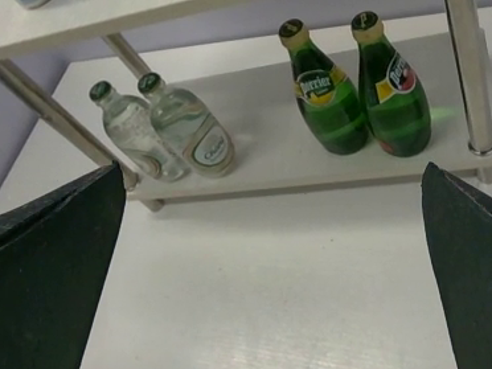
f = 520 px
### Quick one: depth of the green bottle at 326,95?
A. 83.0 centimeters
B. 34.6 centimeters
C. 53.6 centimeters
C. 53.6 centimeters

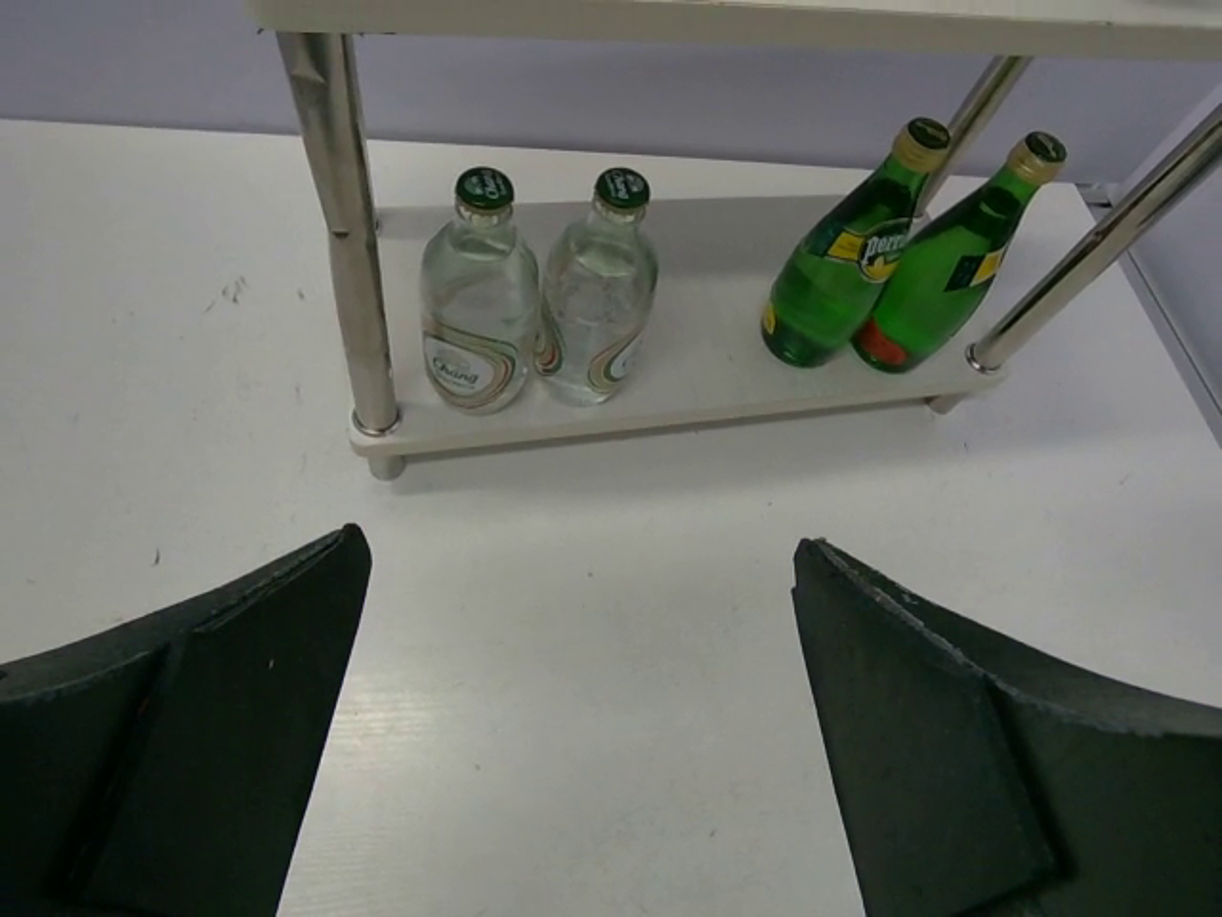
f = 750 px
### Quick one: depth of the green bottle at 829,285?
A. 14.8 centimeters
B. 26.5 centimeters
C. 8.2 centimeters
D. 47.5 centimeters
D. 47.5 centimeters

